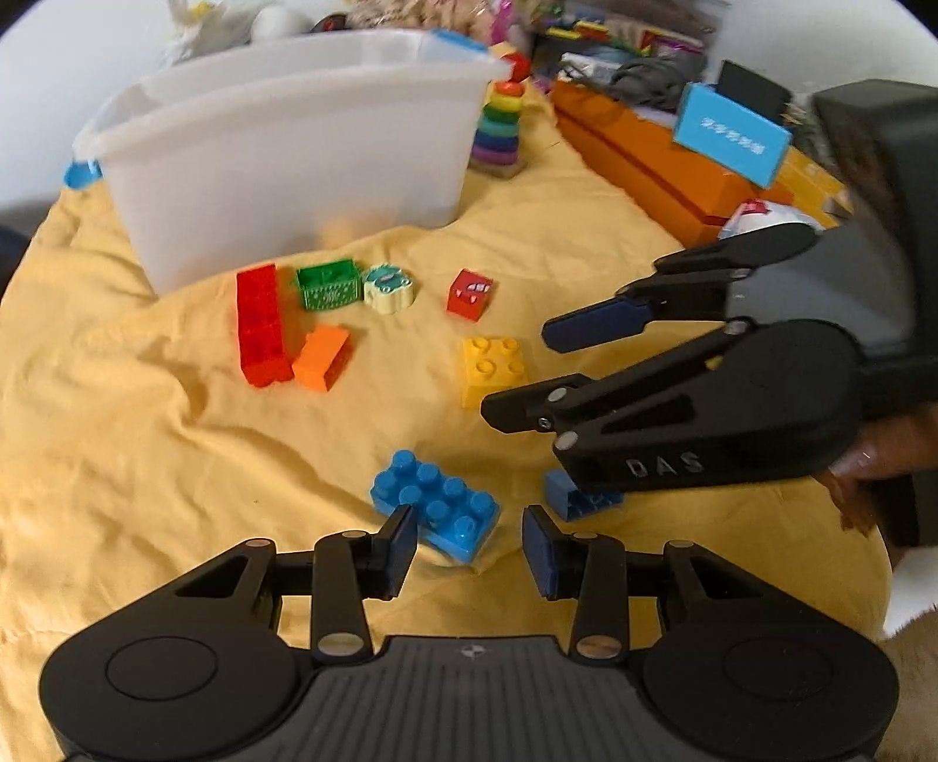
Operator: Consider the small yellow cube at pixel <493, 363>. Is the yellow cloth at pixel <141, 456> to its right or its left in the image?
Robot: Left.
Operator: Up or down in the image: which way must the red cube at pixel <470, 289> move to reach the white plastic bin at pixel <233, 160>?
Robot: Up.
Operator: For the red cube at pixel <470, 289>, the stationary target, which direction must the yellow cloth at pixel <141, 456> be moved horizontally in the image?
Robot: Right.
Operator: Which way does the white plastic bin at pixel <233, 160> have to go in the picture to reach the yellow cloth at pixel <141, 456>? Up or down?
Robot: Down.
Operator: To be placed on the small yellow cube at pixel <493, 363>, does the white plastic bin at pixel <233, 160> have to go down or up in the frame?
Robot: Down.
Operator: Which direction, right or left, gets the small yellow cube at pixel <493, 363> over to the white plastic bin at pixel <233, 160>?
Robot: Left.
